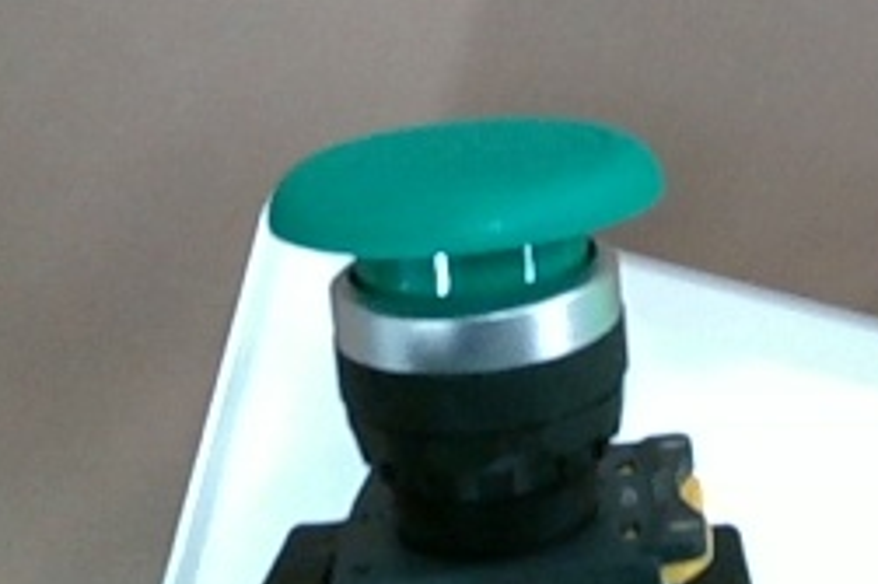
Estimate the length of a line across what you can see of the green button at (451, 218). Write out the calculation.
True size ≈ 3.6 cm
Edges: (286, 237), (655, 196)
Size in the image = √((655 - 286)² + (237 - 196)²) = 371 px
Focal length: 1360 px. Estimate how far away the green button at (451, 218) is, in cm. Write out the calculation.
Depth = focal length · true size / size in the image = 1360 · 3.6 / 371 = 13.2 cm
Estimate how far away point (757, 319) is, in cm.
28.6
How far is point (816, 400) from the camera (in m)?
0.261
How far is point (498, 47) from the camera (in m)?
0.334
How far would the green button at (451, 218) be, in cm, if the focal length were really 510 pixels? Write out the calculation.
Depth = focal length · true size / size in the image = 510 · 3.6 / 371 = 4.9 cm
